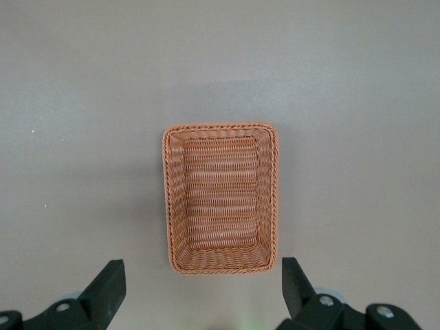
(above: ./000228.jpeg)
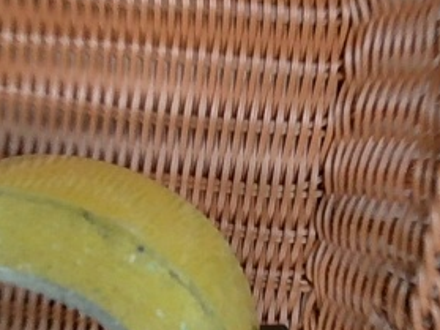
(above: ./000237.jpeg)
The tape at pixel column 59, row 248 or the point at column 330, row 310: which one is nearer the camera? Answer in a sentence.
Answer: The tape at pixel column 59, row 248 is the nearer one.
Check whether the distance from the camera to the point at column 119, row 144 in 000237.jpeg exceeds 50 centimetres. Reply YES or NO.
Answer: NO
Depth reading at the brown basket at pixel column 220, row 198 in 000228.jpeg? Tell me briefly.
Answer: About 63.0 centimetres from the camera.
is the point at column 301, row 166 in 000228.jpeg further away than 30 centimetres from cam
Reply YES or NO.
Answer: YES
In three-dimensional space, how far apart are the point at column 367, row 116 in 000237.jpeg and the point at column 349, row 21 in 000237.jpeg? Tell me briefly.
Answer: Around 3.8 centimetres.
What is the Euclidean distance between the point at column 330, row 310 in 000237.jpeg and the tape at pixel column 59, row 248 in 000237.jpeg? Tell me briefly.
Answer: Just about 14.7 centimetres.
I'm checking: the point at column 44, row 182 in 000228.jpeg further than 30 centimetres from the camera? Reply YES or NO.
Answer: YES
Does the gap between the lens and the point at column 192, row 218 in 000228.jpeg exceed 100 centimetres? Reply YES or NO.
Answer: NO
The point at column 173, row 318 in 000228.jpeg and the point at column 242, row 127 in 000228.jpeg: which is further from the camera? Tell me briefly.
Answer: Farther: the point at column 173, row 318 in 000228.jpeg
